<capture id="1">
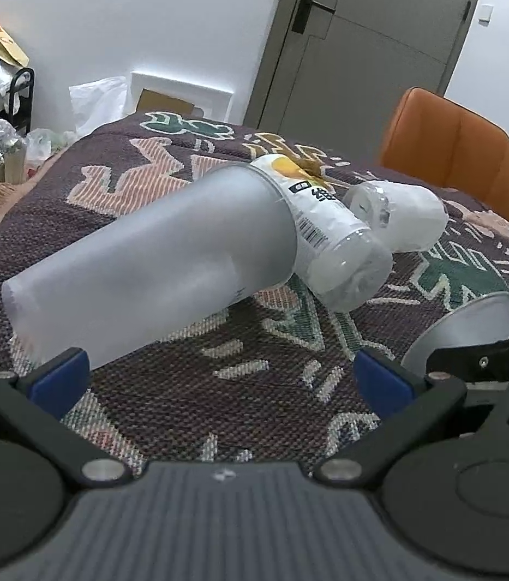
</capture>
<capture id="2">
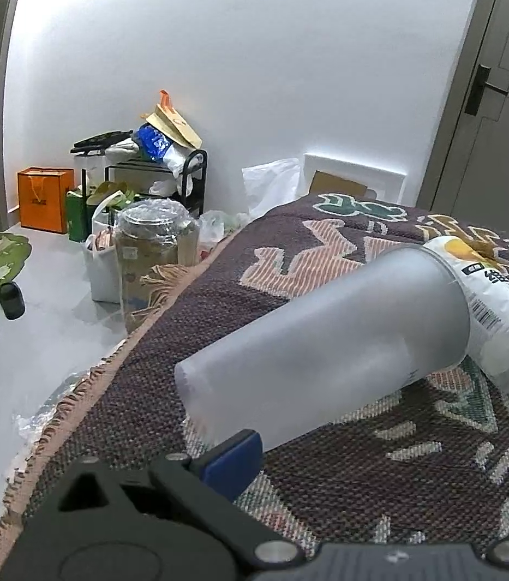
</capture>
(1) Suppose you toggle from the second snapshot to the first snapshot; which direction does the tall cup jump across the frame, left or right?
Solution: left
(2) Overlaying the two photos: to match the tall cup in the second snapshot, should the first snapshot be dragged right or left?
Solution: right
